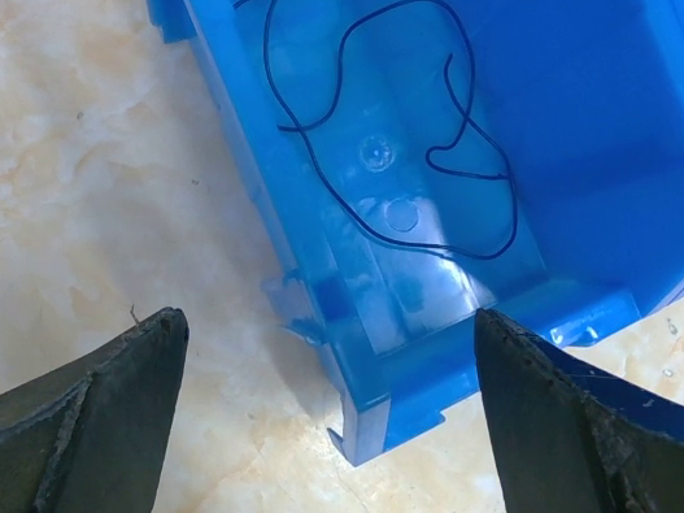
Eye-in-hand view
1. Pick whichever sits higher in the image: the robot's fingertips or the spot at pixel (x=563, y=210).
the spot at pixel (x=563, y=210)
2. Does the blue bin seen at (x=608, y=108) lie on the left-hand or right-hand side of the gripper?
right
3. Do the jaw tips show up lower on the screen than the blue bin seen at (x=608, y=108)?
yes
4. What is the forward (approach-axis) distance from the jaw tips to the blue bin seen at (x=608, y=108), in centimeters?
9.8
